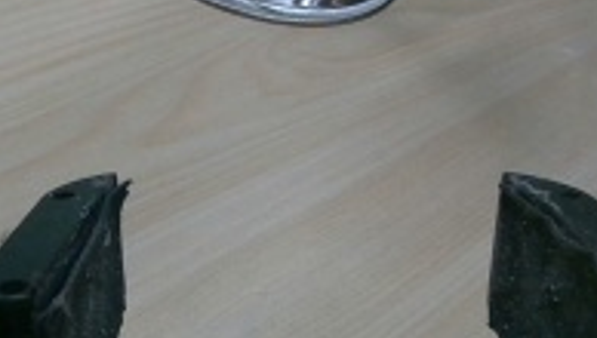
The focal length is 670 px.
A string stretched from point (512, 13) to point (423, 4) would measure 56 mm.
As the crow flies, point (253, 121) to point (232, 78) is 25 mm.
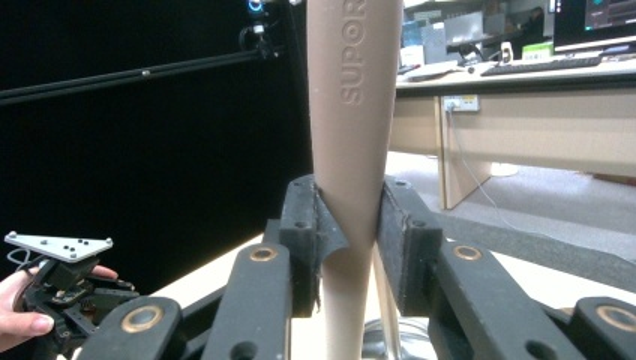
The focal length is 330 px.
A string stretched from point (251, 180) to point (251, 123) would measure 283 mm.
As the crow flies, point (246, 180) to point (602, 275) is 1579 mm.
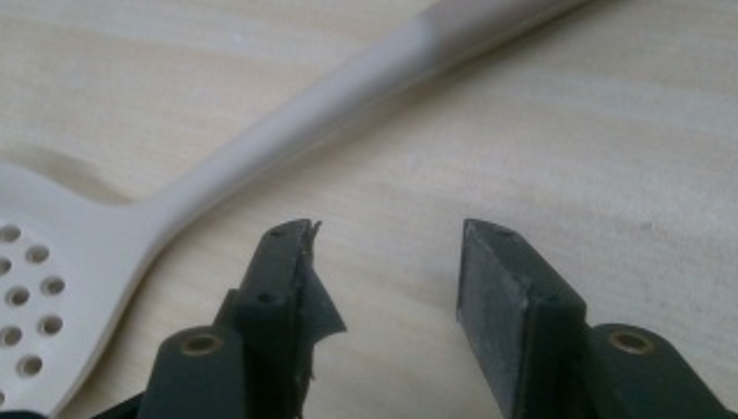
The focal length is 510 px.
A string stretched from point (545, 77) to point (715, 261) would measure 56 mm.
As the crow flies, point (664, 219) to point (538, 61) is 49 mm.
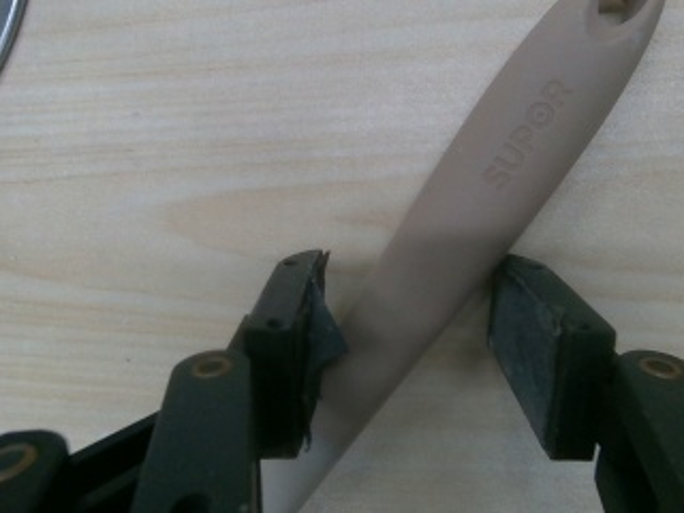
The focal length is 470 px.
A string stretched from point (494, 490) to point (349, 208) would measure 80 mm.
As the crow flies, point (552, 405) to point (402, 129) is 67 mm.
